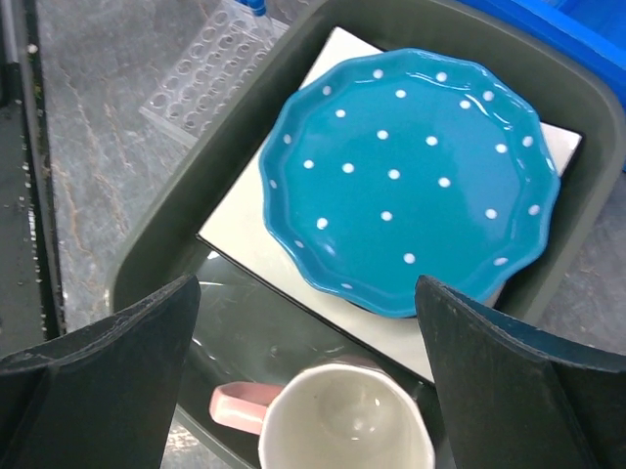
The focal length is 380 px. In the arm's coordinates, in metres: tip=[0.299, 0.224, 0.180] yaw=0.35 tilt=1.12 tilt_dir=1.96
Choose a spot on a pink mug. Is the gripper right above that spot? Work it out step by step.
Pink mug: pixel (347, 425)
Where the gripper would land: (322, 309)
Error right in the image ≈ 0.017 m
Error up in the image ≈ -0.083 m
Image right, in the arm's axes = (cos(yaw), sin(yaw)) = (cos(0.35), sin(0.35)) = (0.939, 0.343)
Image up, in the arm's axes = (-sin(yaw), cos(yaw)) = (-0.343, 0.939)
Move = error right × image right + error up × image up = 0.017 × (0.939, 0.343) + (-0.083) × (-0.343, 0.939) = (0.044, -0.072) m
Goal = tip + move = (0.299, 0.224) + (0.044, -0.072) = (0.343, 0.152) m
Length of the move = √(0.044² + (-0.072)²) = 0.084 m
Lined up (within 0.02 m)? 0.084 ≥ 0.02, so no
